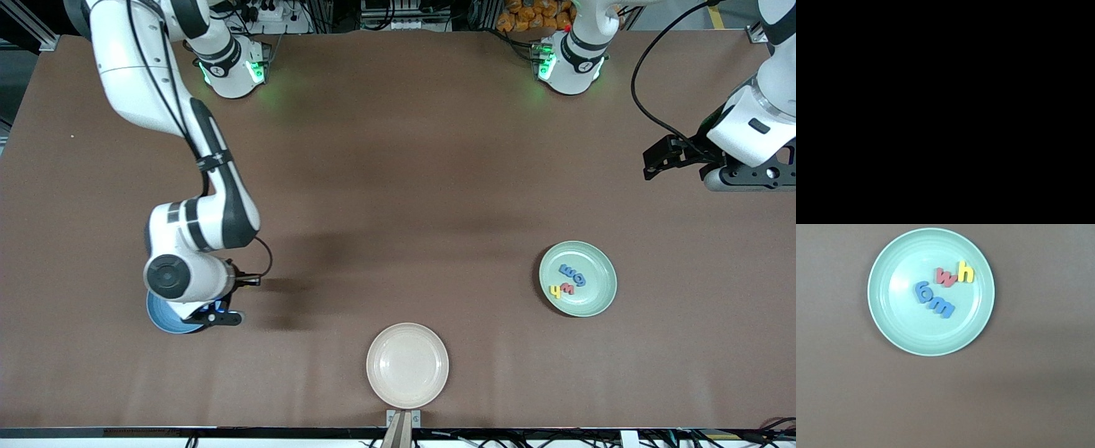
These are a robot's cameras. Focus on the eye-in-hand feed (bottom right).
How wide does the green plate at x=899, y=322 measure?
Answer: Best guess: 202 mm.
